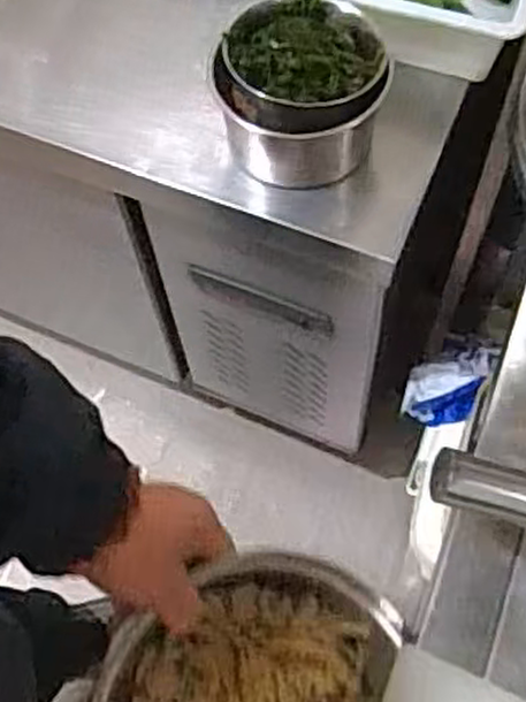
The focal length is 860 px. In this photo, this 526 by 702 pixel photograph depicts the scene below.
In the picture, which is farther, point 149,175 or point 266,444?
point 266,444

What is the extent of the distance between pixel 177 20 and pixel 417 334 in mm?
632

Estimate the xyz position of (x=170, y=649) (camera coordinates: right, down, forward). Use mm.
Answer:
(-62, 195, 607)

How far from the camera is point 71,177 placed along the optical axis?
833 mm

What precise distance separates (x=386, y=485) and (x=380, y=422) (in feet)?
0.383

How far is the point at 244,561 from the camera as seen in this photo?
56.8cm

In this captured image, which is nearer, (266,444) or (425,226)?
(425,226)

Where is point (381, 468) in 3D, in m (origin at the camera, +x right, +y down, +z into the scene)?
(0.193, 0.187, 1.461)

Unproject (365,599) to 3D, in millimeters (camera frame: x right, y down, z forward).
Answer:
(64, 154, 576)

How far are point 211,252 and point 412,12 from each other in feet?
1.044

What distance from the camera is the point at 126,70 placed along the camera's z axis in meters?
0.848

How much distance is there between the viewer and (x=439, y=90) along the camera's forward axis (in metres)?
0.805

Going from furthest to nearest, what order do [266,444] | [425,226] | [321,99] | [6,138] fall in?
1. [266,444]
2. [425,226]
3. [6,138]
4. [321,99]

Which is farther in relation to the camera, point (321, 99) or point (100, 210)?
point (100, 210)

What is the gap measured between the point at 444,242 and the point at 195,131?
0.478m

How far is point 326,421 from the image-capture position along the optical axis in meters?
1.244

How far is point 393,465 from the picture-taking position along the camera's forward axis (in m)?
1.453

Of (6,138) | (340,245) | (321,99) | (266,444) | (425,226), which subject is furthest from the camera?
(266,444)

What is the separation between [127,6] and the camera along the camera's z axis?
885 mm

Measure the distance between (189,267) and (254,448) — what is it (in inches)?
24.75

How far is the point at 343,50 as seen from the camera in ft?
2.318

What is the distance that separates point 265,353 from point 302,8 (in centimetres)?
48.4

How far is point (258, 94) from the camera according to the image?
67.2 cm
